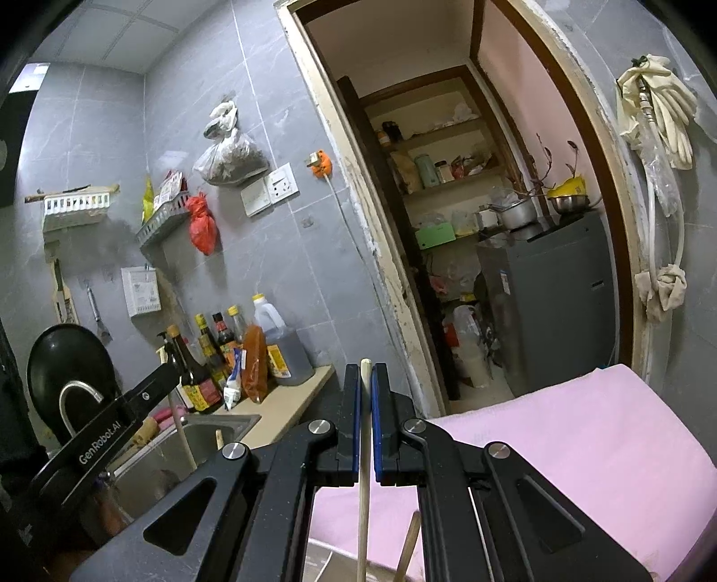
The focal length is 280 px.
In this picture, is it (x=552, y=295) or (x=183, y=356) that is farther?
(x=552, y=295)

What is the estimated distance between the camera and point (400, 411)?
0.09 m

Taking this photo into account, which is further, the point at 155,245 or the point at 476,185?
the point at 476,185

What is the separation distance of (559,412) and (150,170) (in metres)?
1.39

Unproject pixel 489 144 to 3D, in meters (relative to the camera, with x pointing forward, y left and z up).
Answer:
(1.557, -0.908, 1.110)

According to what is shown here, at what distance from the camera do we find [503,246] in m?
0.93

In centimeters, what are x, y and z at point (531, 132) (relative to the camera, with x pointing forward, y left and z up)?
(108.5, -93.8, 93.4)

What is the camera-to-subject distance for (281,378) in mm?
688

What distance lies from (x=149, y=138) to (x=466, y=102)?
1.97m

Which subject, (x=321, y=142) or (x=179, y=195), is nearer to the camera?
(x=321, y=142)

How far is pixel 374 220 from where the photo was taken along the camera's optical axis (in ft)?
2.08

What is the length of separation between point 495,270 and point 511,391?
76.2 centimetres

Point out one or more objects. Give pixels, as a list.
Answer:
- pink cloth (582, 447)
- brown stick (411, 546)

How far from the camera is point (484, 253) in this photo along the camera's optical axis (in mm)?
1203

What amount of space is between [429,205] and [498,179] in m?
0.55

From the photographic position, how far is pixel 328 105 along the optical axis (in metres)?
0.57

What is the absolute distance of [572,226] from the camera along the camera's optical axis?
0.79 meters

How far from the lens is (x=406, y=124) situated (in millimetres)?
1683
